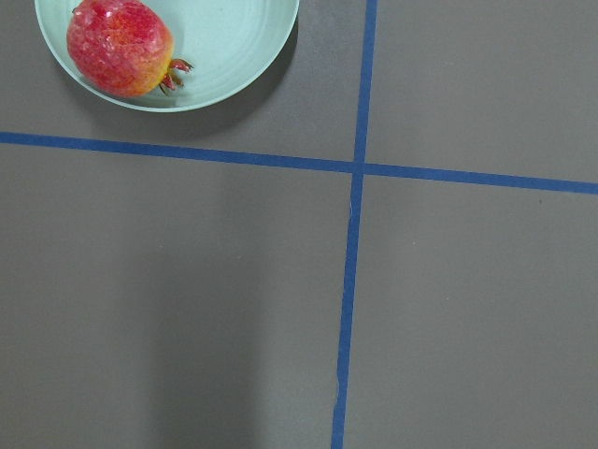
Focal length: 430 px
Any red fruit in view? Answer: Yes.
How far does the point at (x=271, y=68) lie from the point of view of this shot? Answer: 39.4 cm.
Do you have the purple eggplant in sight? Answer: No.
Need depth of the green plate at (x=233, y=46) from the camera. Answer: 38.7 cm.
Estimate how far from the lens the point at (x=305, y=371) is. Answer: 37.8 cm.
